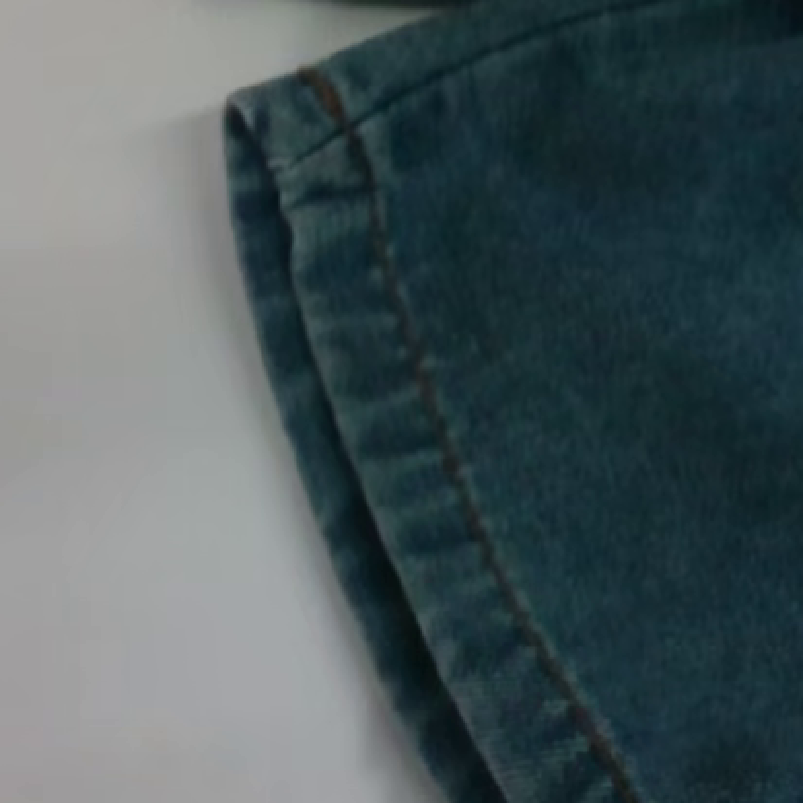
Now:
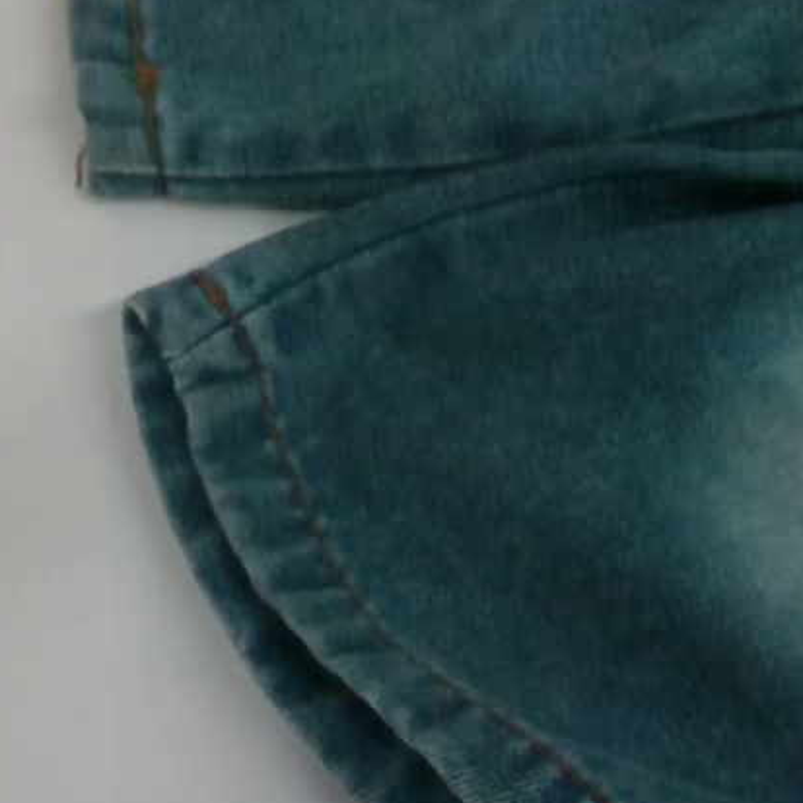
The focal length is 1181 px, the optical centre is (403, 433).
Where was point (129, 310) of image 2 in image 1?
[232, 109]
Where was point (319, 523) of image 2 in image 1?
[425, 364]
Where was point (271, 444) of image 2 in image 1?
[378, 272]
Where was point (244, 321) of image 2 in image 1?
[358, 130]
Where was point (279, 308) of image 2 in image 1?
[396, 116]
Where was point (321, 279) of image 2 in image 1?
[445, 84]
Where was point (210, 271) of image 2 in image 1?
[323, 69]
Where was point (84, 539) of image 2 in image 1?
[173, 368]
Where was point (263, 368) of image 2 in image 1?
[376, 186]
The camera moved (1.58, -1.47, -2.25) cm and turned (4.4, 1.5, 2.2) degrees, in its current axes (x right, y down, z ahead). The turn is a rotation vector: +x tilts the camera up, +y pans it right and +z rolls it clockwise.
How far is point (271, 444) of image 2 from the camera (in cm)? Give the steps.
Match in image 1: (378, 272)
Lens distortion: small
Without the rotation = (378, 272) rotated by (-4.4, -1.5, -2.2) degrees = (343, 365)
Shift in y = 365 − 444 = -79 px
Pixels from centre = 365 − 433 = -68 px
Depth = (focal length × move down − pixels from centre × move ahead) / shift = (1181 × (-1.47) − (-68) × (-2.25)) / (-79) = (-1736.07 − 153) / (-79) = -1889.07 / (-79) = 23.9 cm
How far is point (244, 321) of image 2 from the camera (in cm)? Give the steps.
Match in image 1: (358, 130)
Lens distortion: small
Without the rotation = (358, 130) rotated by (-4.4, -1.5, -2.2) degrees = (318, 227)
Shift in y = 227 − 321 = -94 px
Pixels from centre = 227 − 433 = -206 px
Depth = (focal length × move down − pixels from centre × move ahead) / shift = (1181 × (-1.47) − (-206) × (-2.25)) / (-94) = (-1736.07 − 463.5) / (-94) = -2199.57 / (-94) = 23.4 cm
